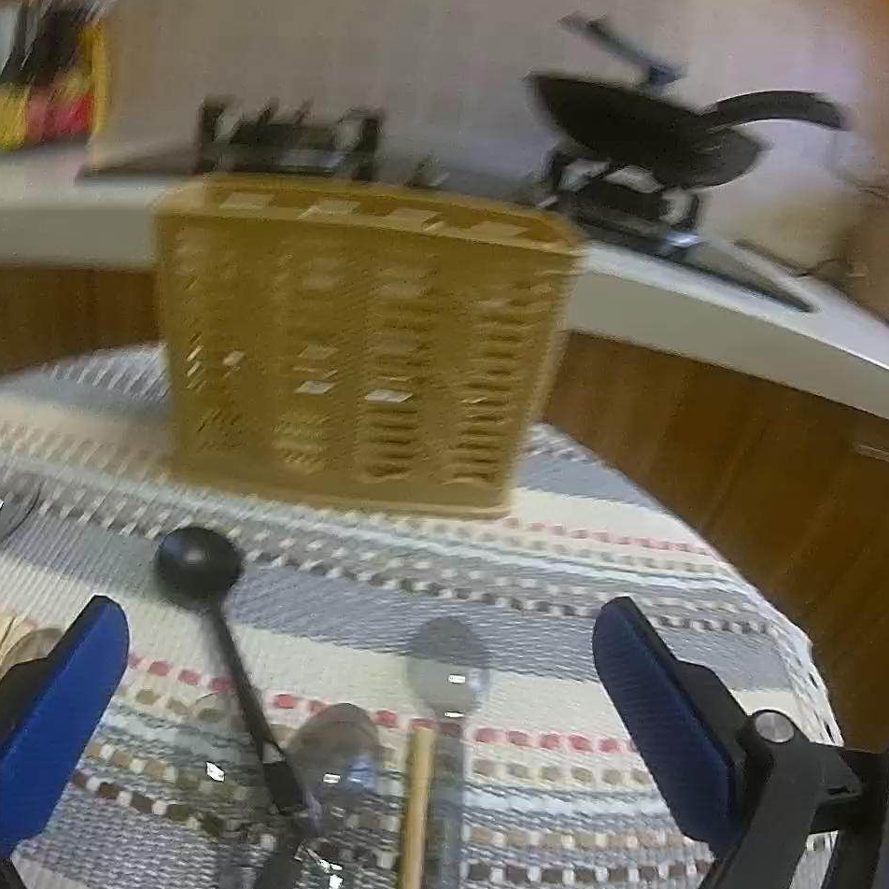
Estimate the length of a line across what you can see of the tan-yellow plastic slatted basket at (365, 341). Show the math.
Real size ≈ 17.1 cm
Opposite edges: (162, 323), (552, 367)
Apparent size = √((552 − 162)² + (367 − 323)²) = 392 px
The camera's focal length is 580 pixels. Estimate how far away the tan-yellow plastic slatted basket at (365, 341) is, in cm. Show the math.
Distance from the camera = focal length × real size ÷ apparent size = 580 × 17.1 ÷ 392 = 25.3 cm
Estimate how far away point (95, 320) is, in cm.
42.0
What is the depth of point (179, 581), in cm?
24.5
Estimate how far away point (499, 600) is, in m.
0.266
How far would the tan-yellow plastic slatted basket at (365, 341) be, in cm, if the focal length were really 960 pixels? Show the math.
Distance from the camera = focal length × real size ÷ apparent size = 960 × 17.1 ÷ 392 = 41.9 cm
